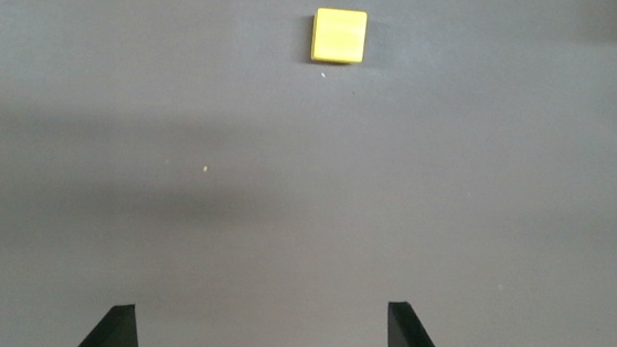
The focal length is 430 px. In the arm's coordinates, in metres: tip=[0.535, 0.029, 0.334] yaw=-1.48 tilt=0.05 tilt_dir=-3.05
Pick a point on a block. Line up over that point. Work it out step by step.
Block: at (339, 37)
Going straight down, the gripper lands at: (278, 160)
Error right in the image: about 0.065 m
Error up in the image: about 0.132 m
Image right, in the arm's axes = (cos(yaw), sin(yaw)) = (cos(-1.48), sin(-1.48)) = (0.091, -0.996)
Image up, in the arm's axes = (-sin(yaw), cos(yaw)) = (0.996, 0.091)
Move = error right * image right + error up * image up = 0.065 * (0.091, -0.996) + 0.132 * (0.996, 0.091) = (0.137, -0.053) m
Target = tip + move = (0.535, 0.029) + (0.137, -0.053) = (0.672, -0.024) m
Length of the move = sqrt(0.137^2 + (-0.053)^2) = 0.147 m
Already lined up (within 0.02 m)? 0.147 >= 0.02, so no
